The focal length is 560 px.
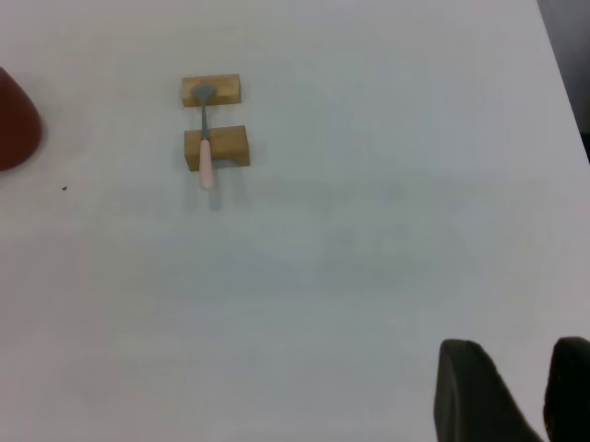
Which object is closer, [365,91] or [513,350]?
[513,350]

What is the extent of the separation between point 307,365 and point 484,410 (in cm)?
40.6

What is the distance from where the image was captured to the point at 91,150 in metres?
0.597

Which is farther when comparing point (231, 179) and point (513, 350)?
point (231, 179)

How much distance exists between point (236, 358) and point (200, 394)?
1.65 inches

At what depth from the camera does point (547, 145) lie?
0.595 meters

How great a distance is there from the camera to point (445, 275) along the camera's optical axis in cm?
52.5

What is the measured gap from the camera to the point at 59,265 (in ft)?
1.755

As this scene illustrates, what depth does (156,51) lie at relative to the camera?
66.5 centimetres

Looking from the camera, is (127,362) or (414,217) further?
(414,217)

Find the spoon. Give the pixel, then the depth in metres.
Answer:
(204, 152), 0.539 metres

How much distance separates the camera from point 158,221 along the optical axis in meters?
0.557

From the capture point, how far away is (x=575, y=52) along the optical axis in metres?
1.049

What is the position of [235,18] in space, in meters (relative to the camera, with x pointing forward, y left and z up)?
(0.689, 0.067, 0.253)

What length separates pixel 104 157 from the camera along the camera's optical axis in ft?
1.947

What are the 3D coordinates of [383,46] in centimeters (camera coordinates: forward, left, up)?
(66.5, -10.9, 21.2)

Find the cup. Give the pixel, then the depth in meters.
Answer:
[14, 120], 0.554 meters

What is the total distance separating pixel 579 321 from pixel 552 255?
0.066 meters

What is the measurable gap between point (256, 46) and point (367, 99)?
0.150m
